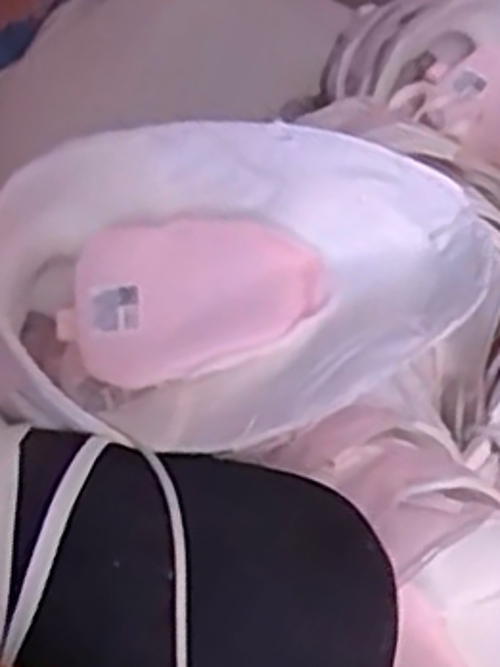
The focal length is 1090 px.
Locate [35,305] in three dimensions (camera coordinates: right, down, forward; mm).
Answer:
(-114, -14, 587)

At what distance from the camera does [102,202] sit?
1.796 feet

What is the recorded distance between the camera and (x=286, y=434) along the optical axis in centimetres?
47.2

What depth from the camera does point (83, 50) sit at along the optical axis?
1136mm

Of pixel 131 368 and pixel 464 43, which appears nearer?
pixel 131 368

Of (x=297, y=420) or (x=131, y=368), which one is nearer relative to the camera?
(x=297, y=420)

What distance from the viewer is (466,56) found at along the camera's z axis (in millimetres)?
874

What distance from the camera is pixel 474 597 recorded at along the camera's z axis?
57.8 centimetres

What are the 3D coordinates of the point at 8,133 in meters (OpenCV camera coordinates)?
(-0.230, -0.188, 1.075)

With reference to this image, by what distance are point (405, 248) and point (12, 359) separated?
191 millimetres

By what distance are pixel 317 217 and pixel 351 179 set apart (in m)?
0.025

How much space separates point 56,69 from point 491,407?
65.8 cm

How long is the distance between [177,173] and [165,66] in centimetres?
61.9

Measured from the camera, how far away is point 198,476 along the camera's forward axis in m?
0.460

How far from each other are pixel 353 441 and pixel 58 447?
0.164 meters

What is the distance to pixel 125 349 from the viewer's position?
0.528 m

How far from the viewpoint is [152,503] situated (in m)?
0.440

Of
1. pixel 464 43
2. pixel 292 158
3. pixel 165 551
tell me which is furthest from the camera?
pixel 464 43

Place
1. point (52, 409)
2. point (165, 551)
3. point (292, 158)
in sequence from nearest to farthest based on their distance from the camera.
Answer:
point (165, 551) → point (52, 409) → point (292, 158)

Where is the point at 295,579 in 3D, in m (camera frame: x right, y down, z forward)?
(0.019, 0.101, 0.437)

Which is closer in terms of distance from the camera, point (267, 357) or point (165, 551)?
point (165, 551)

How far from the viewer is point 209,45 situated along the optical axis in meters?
1.147

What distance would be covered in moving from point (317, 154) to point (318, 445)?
5.72 inches
